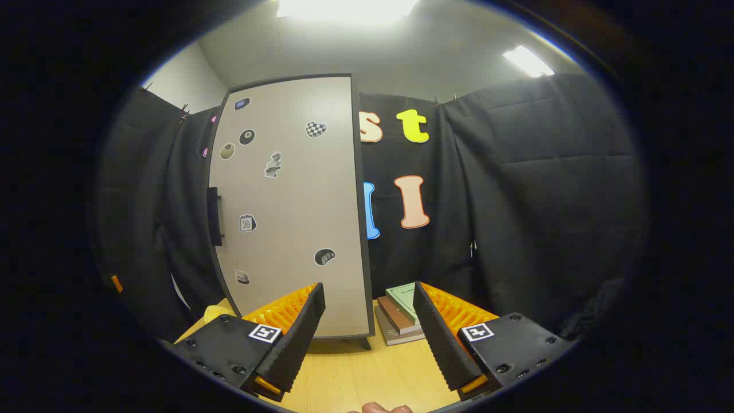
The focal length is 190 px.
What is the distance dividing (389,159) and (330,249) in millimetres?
914

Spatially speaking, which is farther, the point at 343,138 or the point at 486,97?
the point at 486,97

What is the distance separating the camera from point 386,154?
1.14 meters

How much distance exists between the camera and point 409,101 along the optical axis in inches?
43.48

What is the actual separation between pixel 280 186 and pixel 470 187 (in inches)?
34.76

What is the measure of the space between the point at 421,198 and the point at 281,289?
99.5 cm

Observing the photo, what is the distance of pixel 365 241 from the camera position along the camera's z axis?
0.40 metres

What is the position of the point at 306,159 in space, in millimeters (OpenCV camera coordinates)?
(-131, -126, 364)

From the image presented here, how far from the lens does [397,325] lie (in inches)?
21.23

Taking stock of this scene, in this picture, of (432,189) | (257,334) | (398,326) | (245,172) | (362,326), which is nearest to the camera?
(257,334)

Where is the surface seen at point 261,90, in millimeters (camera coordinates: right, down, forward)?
(-292, -377, 336)

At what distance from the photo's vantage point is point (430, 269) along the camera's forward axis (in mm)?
1077

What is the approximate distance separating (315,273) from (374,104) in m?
1.25

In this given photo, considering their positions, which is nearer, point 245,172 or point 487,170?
point 245,172

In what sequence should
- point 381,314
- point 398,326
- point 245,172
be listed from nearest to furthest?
point 245,172
point 398,326
point 381,314

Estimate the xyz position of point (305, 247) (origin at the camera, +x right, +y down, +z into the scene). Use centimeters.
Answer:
(-13.4, 9.0, 37.6)

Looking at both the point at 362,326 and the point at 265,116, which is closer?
the point at 265,116

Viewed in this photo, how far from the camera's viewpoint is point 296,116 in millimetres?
354

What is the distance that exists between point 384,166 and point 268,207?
0.90 metres

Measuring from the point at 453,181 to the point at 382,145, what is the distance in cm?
52.3

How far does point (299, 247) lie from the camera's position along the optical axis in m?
0.37

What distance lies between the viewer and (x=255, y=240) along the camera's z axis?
35.6 cm

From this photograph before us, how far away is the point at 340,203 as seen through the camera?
381 mm
